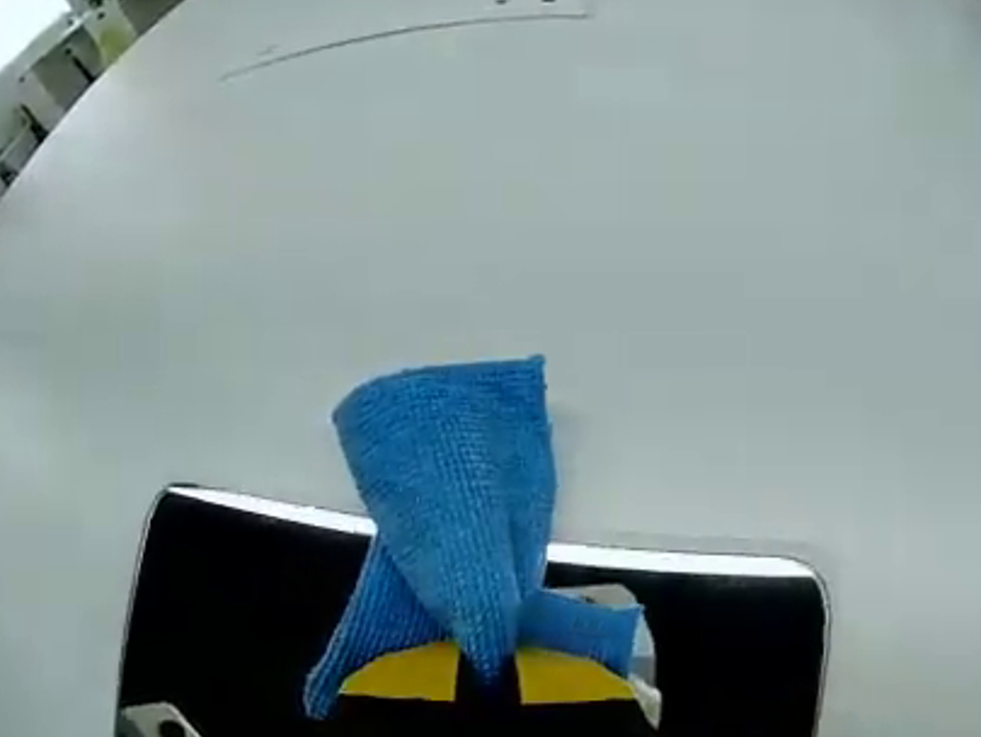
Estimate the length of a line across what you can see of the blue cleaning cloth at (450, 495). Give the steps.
Real size: about 6.7 cm
Edge pixels: (433, 369), (473, 665)
Size in the image = sqrt((473 - 433)^2 + (665 - 369)^2) = 299 px
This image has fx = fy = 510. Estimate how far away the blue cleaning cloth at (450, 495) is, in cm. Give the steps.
Distance from the camera = focal length * real size / size in the image = 510 * 6.7 / 299 = 11.4 cm
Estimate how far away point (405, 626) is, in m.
0.109
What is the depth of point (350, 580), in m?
0.144
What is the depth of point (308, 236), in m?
0.206
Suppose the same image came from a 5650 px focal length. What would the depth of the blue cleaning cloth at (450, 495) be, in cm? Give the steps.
Distance from the camera = focal length * real size / size in the image = 5650 * 6.7 / 299 = 126.6 cm
